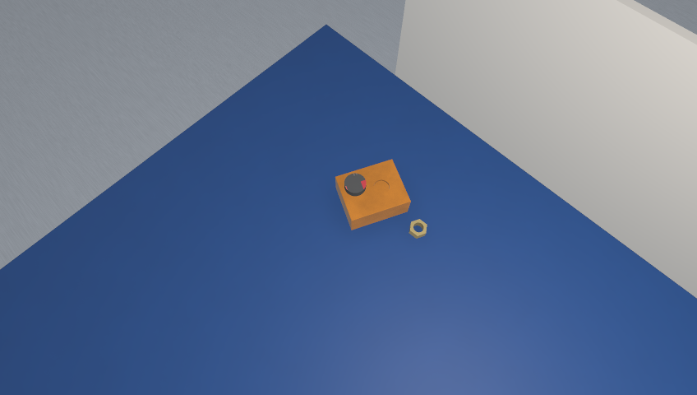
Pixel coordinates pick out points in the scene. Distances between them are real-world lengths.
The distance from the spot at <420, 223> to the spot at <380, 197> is 8 cm.
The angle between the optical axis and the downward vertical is 24 deg.
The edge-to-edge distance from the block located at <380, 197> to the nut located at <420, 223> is 2 cm.
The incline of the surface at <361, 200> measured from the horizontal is 1 deg.
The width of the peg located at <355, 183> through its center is 3 cm.
